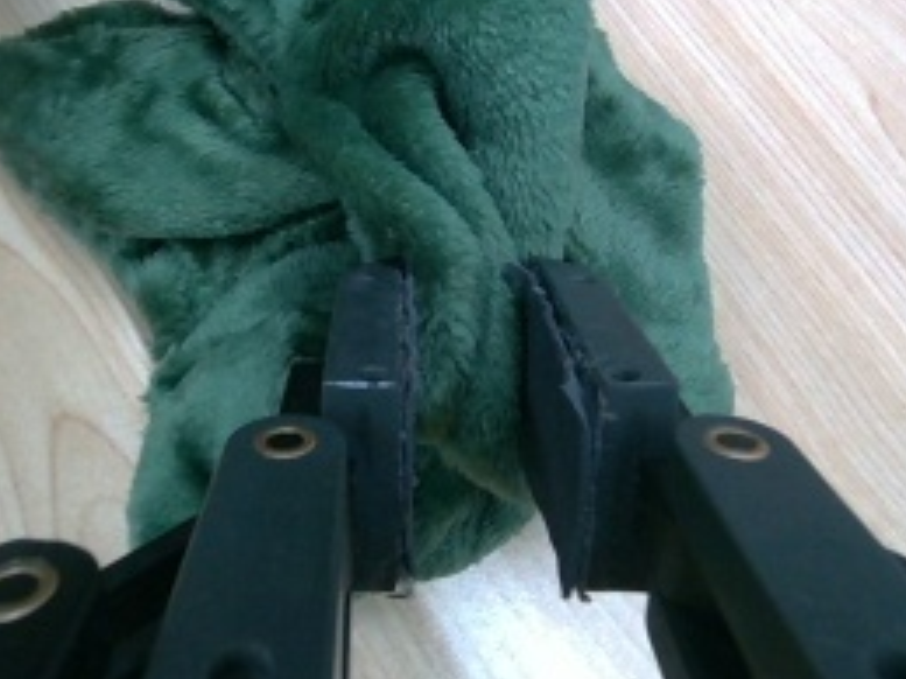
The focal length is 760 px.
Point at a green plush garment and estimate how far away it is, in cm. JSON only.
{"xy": [519, 169], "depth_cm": 10.4}
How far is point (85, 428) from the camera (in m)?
0.16
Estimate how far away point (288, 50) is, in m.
0.14
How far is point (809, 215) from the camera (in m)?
0.20
